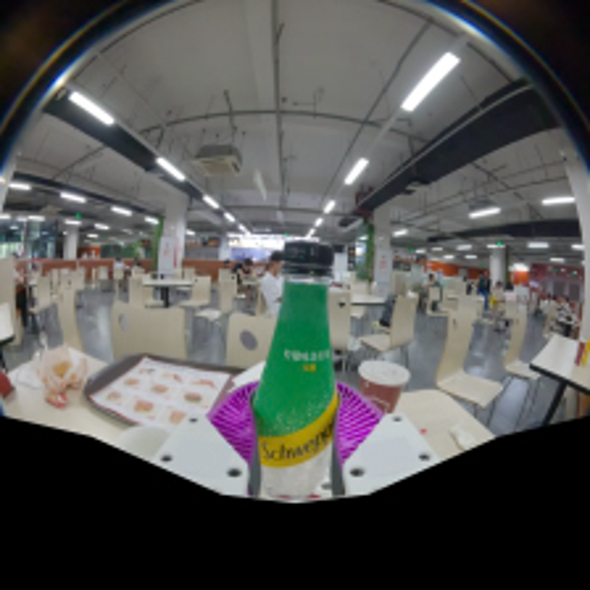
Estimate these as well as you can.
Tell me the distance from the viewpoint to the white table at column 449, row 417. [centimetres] approx. 34 cm
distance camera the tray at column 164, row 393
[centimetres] approx. 38 cm
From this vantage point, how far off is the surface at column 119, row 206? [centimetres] approx. 512 cm
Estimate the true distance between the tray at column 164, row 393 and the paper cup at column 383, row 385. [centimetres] approx. 41 cm
